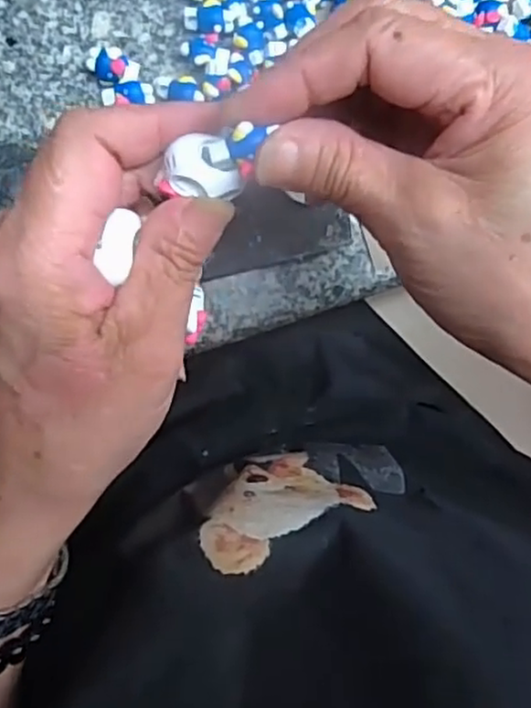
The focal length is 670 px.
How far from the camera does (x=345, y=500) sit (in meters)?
0.261

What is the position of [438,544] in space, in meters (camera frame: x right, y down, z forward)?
(0.061, 0.066, 0.243)

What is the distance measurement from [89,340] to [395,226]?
0.090 meters

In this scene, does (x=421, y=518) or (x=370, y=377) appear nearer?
(x=421, y=518)

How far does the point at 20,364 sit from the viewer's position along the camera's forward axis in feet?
0.605

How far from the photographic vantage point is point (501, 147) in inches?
6.44

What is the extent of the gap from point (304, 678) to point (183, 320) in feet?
0.366

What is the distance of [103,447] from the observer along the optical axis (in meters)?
0.198

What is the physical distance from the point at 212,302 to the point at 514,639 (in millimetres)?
179

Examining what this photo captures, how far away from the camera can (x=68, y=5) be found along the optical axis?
0.953 ft

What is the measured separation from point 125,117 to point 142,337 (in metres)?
0.062

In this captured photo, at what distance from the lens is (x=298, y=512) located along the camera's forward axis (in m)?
0.248

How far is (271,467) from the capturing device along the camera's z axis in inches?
11.30

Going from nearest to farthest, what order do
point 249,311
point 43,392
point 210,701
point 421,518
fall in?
point 43,392, point 210,701, point 421,518, point 249,311

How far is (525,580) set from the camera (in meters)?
0.225

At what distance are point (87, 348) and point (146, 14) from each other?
0.189 meters

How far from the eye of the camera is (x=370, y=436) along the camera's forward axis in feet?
1.174

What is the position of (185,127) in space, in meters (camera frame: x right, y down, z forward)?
(-0.023, -0.067, 0.193)

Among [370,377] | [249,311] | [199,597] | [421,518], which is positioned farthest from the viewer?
[370,377]

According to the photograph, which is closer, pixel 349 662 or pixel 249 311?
pixel 349 662

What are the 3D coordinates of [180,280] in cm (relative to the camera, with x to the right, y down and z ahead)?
(-2.5, -2.3, 20.0)

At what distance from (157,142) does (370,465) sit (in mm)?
171

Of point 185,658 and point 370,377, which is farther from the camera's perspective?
point 370,377
